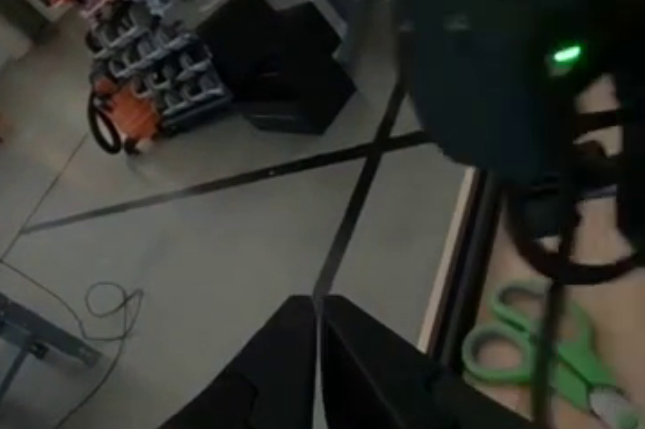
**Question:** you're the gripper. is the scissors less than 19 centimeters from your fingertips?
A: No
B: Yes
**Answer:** A

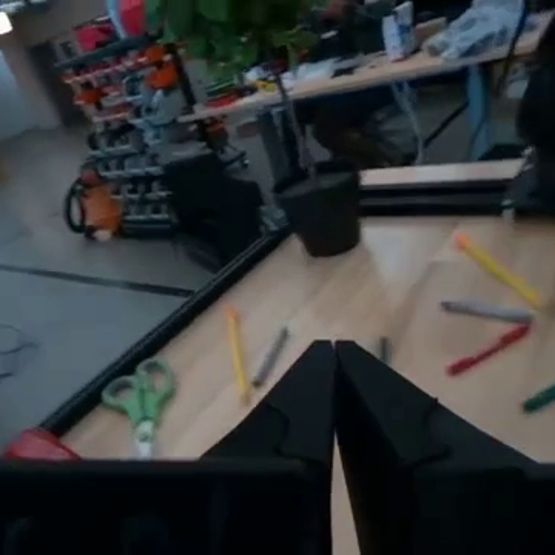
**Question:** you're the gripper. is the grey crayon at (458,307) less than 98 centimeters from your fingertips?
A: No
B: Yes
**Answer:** B

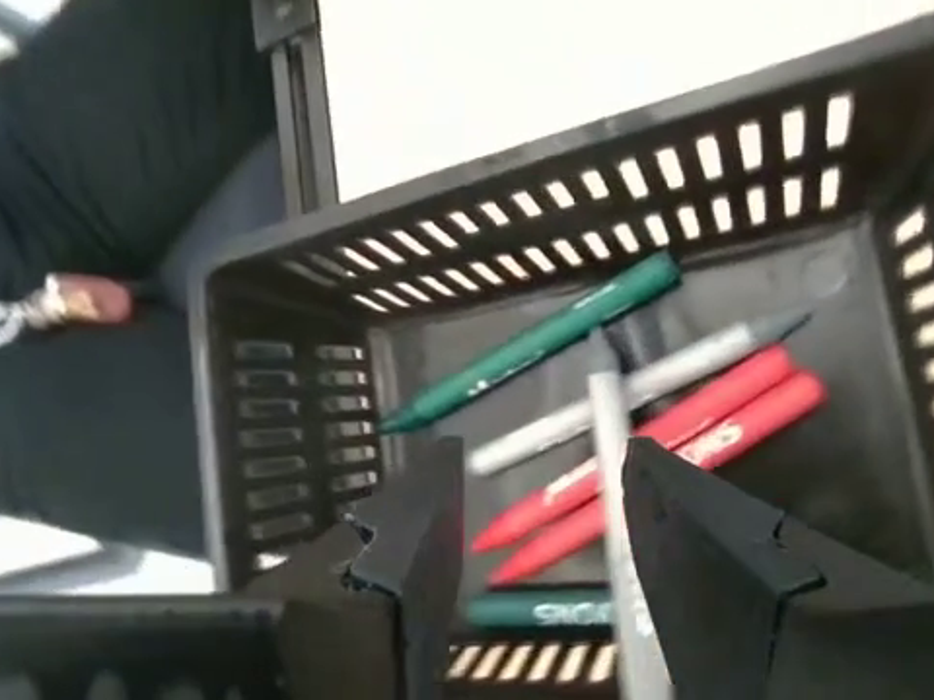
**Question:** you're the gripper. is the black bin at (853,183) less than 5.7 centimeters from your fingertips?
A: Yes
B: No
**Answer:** B

